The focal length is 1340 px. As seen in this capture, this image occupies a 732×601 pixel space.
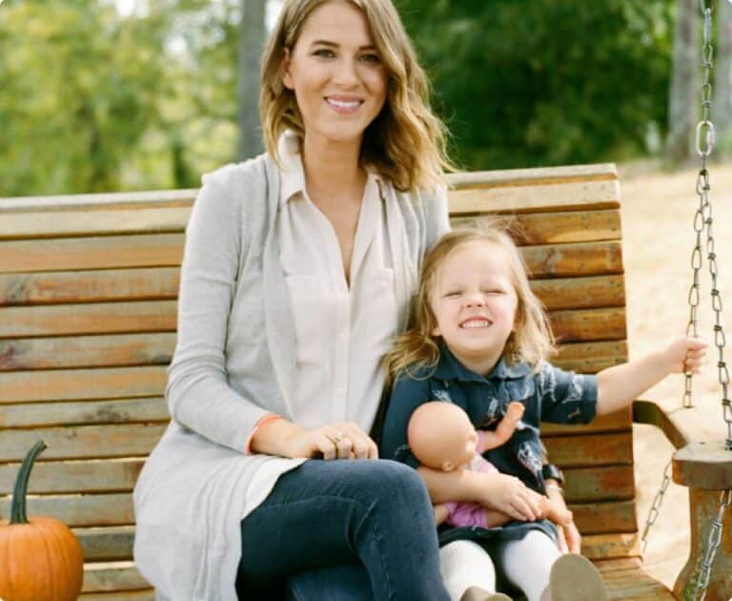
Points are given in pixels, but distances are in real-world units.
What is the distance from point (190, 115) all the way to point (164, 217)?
2174 cm

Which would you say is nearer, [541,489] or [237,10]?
[541,489]

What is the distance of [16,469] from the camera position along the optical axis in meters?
3.57

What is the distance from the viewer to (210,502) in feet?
9.30

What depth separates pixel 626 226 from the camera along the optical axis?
407 inches

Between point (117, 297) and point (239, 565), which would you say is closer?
point (239, 565)

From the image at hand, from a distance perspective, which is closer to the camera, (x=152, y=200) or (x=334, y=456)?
(x=334, y=456)

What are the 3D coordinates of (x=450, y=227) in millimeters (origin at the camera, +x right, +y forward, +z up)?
(221, 3518, 191)

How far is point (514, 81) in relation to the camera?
64.7 feet

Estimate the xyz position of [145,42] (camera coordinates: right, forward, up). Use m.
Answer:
(-3.81, 23.20, 4.45)

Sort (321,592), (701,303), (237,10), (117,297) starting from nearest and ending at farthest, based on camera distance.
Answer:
(321,592), (117,297), (701,303), (237,10)

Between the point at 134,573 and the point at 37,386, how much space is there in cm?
56

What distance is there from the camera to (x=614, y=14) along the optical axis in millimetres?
19000

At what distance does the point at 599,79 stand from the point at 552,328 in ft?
55.2

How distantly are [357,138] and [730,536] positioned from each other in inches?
50.4

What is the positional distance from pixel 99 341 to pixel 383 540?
1260 millimetres

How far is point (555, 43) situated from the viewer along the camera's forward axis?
62.3ft

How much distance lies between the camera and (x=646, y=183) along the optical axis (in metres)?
13.5

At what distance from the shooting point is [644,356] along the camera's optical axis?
11.0 feet

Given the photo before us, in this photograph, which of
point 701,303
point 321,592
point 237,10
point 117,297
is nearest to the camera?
point 321,592

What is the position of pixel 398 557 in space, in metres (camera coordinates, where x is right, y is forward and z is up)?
(0.06, 2.58, -0.49)

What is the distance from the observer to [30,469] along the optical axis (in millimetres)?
3332

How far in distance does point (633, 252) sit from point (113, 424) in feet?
20.3
